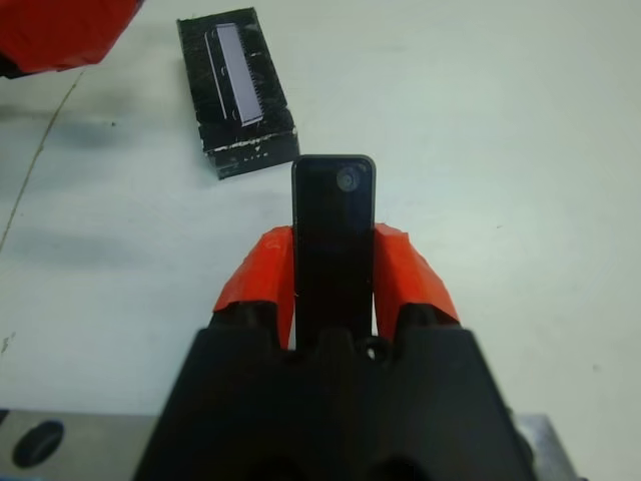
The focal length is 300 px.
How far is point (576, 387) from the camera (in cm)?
14.7
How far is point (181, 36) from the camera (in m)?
0.189
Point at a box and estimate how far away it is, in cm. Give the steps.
Position in the image: (245, 122)
Opposite edges: (194, 101), (279, 81)
Size in pixels = √((279 - 194)² + (101 - 81)²) = 87 px
Real size ≈ 5.1 cm
Depth = focal length · real size / size in pixels = 300 · 5.1 / 87 = 17.6 cm
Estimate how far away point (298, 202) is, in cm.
11.1
